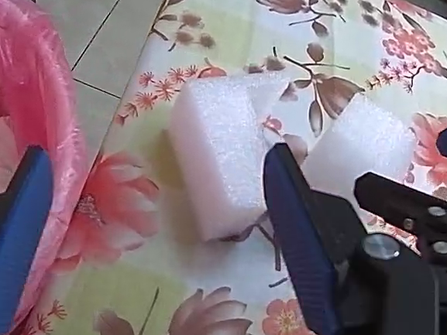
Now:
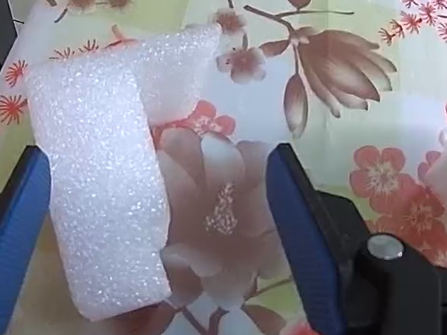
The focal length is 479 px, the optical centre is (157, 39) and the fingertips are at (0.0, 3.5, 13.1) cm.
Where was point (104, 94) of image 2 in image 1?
[233, 99]
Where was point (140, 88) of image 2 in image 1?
[251, 99]
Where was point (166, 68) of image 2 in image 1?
[260, 91]
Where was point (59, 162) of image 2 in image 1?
[197, 139]
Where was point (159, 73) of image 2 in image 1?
[257, 93]
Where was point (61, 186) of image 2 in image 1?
[197, 153]
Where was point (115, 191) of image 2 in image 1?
[236, 158]
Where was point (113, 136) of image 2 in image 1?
[237, 125]
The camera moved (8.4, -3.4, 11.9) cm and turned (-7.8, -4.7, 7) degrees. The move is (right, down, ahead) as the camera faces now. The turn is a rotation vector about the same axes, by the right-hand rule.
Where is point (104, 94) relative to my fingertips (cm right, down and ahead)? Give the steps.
Same point in image 1: (233, 99)
Lens distortion: small
Corrected for the turn = (233, 99) rotated by (7.8, 4.7, -7) degrees = (276, 22)
Shift in x = 276 - 104 = 172 px
Pixels from centre = 276 - 157 = 119 px
Depth = (focal length * move right - pixels from centre * move ahead) / shift = (479 * 8.4 - 119 * 11.9) / 172 = (4023.6 - 1416.1) / 172 = 2607.5 / 172 = 15.2 cm
Right of the camera = (x - centre x) * depth / focal length = (104 - 157) * 15.2 / 479 = -1.7 cm
Down from the camera = (y - centre y) * depth / focal length = (94 - 39) * 15.2 / 479 = 1.7 cm
Offset = (right, down, depth) - fingertips = (-1.7, 1.7, 15.2) - (0.0, 3.5, 13.1) = (-1.7, -1.8, 2.1) cm
If I closed now, would that point be between the fingertips? no
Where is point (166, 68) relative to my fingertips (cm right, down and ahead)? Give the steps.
Same point in image 1: (260, 91)
Lens distortion: small
Corrected for the turn = (260, 91) rotated by (7.8, 4.7, -7) degrees = (303, 11)
Shift in x = 303 - 166 = 137 px
Pixels from centre = 303 - 157 = 146 px
Depth = (focal length * move right - pixels from centre * move ahead) / shift = (479 * 8.4 - 146 * 11.9) / 137 = (4023.6 - 1737.4) / 137 = 2286.2 / 137 = 16.7 cm
Right of the camera = (x - centre x) * depth / focal length = (166 - 157) * 16.7 / 479 = 0.3 cm
Down from the camera = (y - centre y) * depth / focal length = (68 - 39) * 16.7 / 479 = 1.0 cm
Offset = (right, down, depth) - fingertips = (0.3, 1.0, 16.7) - (0.0, 3.5, 13.1) = (0.3, -2.5, 3.6) cm
If I closed now, would that point be between the fingertips? no
